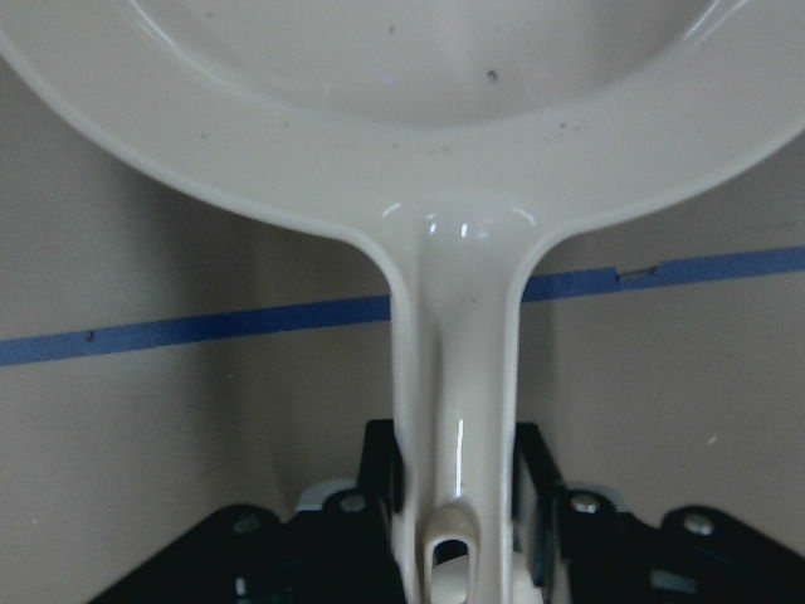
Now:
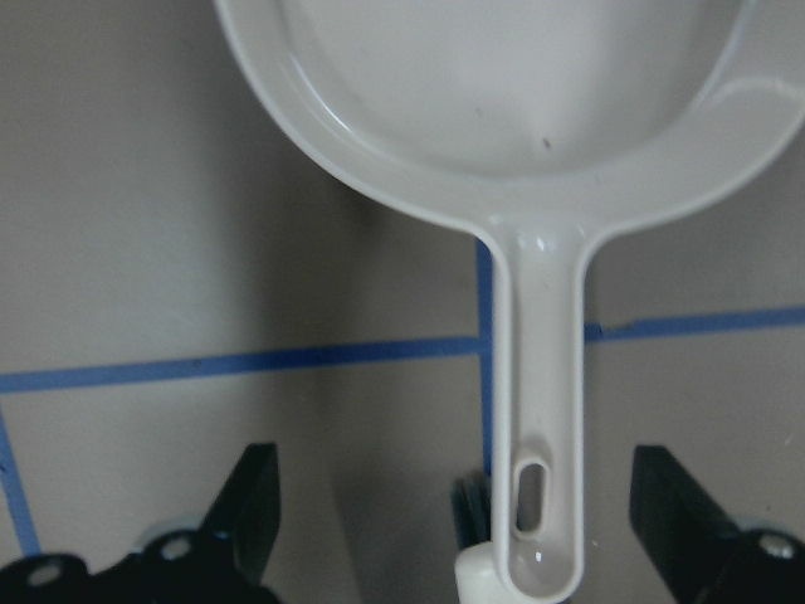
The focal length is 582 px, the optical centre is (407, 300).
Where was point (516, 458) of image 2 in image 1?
moved
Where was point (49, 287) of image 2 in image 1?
out of view
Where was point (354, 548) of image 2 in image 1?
hidden
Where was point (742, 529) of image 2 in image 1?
on the gripper
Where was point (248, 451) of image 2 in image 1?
on the gripper
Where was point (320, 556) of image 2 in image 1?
hidden
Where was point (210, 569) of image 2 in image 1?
on the gripper
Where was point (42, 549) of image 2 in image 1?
out of view
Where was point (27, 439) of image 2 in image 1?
out of view
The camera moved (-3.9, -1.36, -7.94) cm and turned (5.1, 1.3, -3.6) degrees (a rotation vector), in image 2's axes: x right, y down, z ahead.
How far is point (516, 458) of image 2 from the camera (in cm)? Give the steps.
Same point in image 1: it moved, so can't triangulate
Depth by eye ~ 24.2 cm
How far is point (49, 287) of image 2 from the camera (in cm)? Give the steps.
Same point in image 1: out of view, so can't triangulate
Depth by eye ~ 26.7 cm
